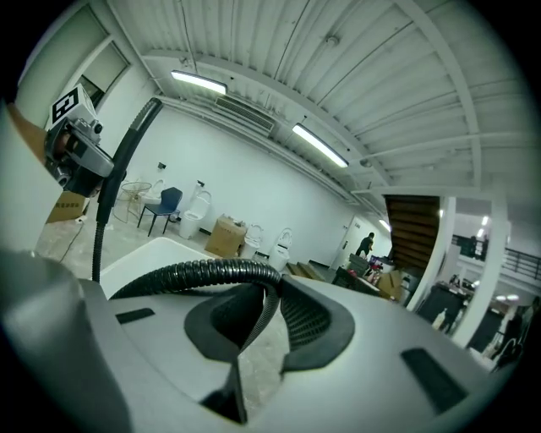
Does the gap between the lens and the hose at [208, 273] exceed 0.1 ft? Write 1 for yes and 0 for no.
1
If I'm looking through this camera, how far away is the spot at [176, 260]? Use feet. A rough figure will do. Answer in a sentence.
The spot at [176, 260] sits about 3 ft away.
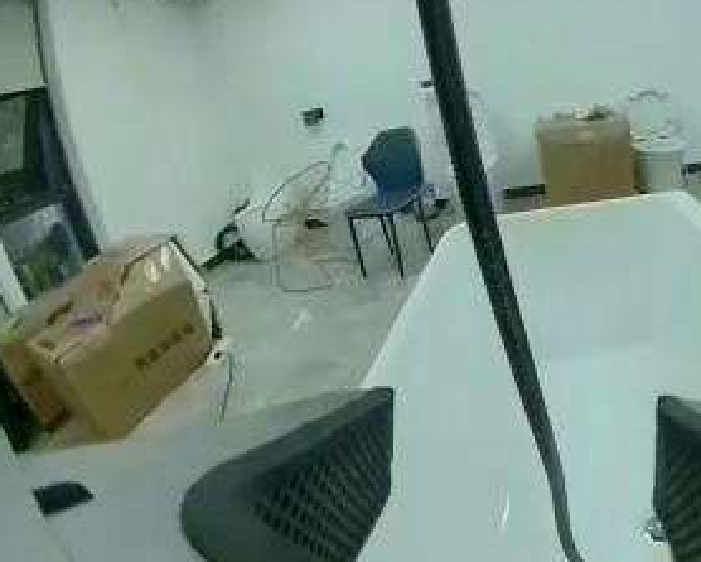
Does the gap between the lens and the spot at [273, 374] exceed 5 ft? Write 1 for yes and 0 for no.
1
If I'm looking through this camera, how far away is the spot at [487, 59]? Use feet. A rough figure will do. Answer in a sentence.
The spot at [487, 59] sits about 8 ft away.
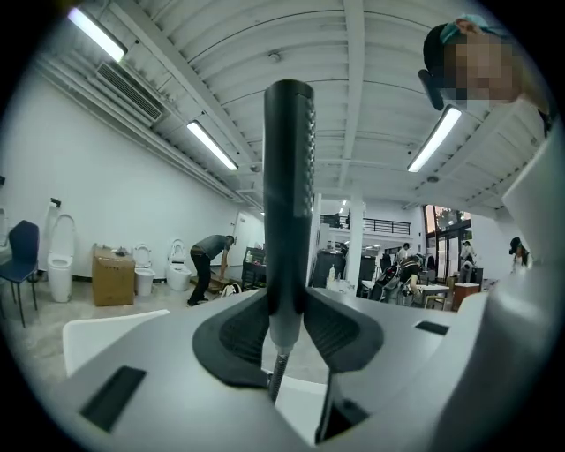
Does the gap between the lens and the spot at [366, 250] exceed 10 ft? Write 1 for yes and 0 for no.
1
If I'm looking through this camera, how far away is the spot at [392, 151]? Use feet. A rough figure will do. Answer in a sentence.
The spot at [392, 151] sits about 5 ft away.
